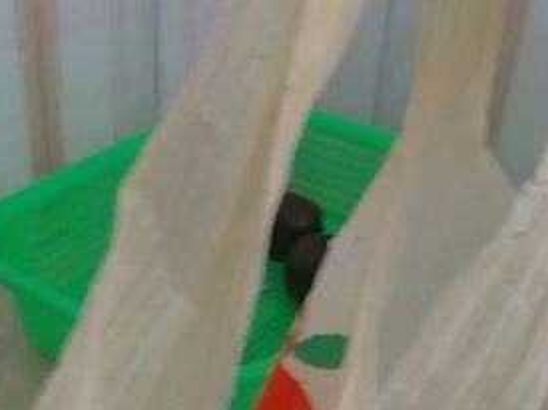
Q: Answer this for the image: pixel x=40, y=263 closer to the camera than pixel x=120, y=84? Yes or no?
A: yes
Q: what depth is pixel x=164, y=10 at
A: 75.1 centimeters
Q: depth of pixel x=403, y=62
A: 79.8 centimeters
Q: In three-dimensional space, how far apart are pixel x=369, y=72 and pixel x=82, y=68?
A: 30.3 centimeters
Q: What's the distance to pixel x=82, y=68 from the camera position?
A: 69.4 centimeters
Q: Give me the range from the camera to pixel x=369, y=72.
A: 82.4 centimeters
